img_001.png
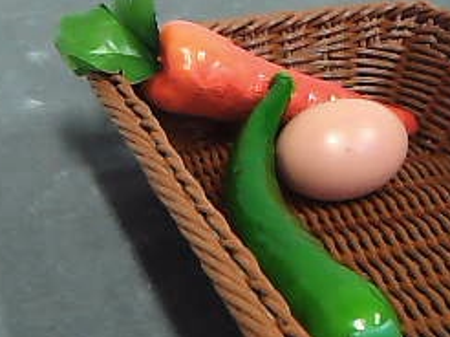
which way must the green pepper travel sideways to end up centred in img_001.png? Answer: Left
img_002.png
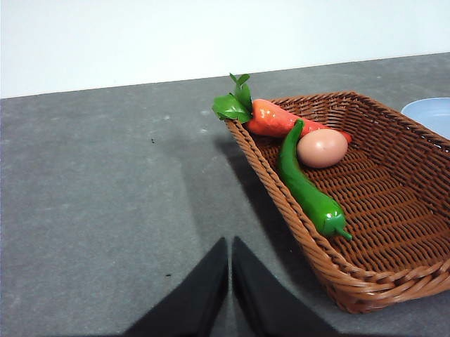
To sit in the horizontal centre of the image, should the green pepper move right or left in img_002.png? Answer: Left
